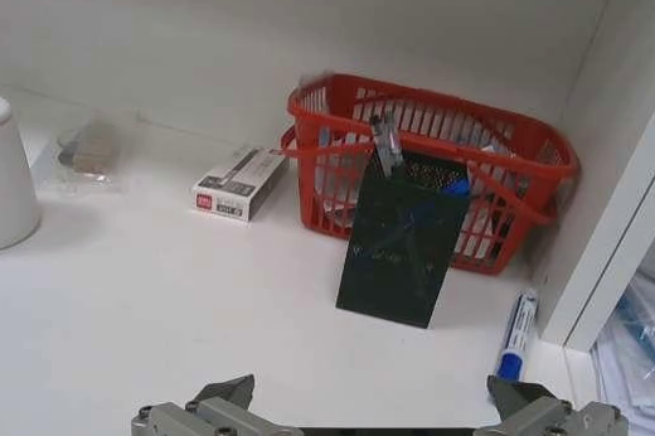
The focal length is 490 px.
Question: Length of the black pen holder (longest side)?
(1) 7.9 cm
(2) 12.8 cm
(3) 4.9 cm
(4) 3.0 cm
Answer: 2

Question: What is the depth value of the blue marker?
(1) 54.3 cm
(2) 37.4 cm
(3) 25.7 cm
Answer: 2

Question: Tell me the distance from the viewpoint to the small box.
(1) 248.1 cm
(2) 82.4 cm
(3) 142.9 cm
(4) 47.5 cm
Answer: 4

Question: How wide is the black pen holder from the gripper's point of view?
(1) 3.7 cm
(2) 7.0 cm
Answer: 2

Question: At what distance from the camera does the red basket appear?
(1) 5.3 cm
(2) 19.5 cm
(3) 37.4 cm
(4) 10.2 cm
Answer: 3

